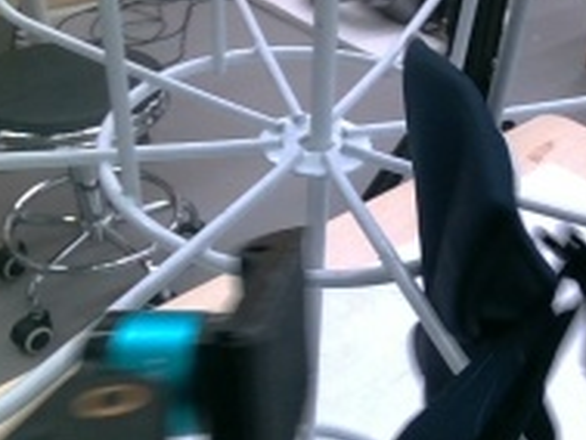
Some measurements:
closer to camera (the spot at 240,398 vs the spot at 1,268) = The spot at 240,398
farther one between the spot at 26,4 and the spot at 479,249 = The spot at 26,4
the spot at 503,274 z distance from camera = 95mm
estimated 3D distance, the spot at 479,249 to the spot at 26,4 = 1863mm
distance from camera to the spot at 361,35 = 2282mm
